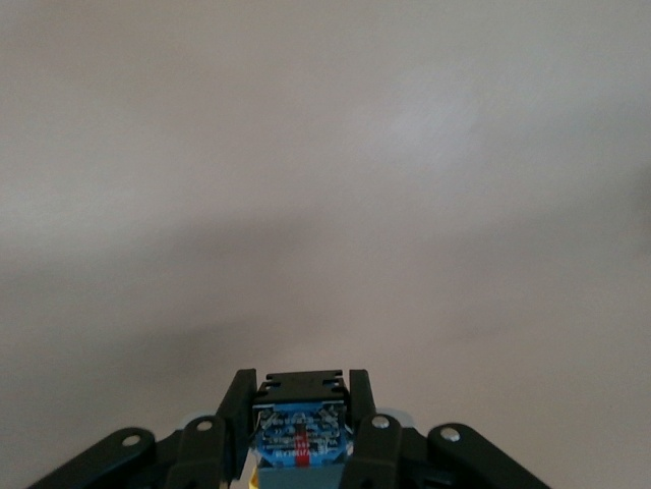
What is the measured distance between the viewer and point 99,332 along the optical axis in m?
0.355

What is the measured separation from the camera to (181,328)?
1.173 ft

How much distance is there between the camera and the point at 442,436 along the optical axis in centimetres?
10.7

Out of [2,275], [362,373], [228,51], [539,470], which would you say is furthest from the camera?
[539,470]

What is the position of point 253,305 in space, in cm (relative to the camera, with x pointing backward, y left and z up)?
(-35.7, 6.7, -5.3)

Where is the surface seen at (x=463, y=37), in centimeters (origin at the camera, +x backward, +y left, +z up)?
(-32.8, -11.4, 17.6)

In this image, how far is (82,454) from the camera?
102 millimetres

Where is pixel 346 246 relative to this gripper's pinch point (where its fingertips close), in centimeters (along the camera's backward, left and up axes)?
(-18.8, -2.7, 6.0)

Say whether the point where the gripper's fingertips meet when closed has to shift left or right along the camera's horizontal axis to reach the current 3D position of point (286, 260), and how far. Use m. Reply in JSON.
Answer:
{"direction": "left", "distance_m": 0.026}

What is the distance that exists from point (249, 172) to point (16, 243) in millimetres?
212

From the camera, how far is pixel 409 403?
1.236 ft

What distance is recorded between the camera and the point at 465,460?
96 mm

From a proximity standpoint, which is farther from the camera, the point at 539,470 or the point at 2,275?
the point at 539,470

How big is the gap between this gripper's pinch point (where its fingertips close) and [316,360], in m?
0.209

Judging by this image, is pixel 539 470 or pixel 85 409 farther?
pixel 539 470

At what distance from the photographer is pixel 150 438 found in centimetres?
10.9

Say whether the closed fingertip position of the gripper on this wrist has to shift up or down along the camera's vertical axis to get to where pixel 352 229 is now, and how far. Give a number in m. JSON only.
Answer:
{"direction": "up", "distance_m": 0.074}

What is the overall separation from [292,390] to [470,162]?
0.273 meters

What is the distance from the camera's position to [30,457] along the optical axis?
0.373 meters

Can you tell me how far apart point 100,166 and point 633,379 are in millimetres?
532

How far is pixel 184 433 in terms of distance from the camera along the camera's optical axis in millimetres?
113

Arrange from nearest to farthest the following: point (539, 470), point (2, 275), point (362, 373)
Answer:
1. point (362, 373)
2. point (2, 275)
3. point (539, 470)

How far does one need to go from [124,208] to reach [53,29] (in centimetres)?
15.1

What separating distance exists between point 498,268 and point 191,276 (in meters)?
0.278

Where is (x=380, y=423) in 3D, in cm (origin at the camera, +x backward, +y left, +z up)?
(-11.5, -1.5, -5.2)

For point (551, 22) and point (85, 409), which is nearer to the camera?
point (551, 22)

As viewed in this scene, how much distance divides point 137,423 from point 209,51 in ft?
1.118
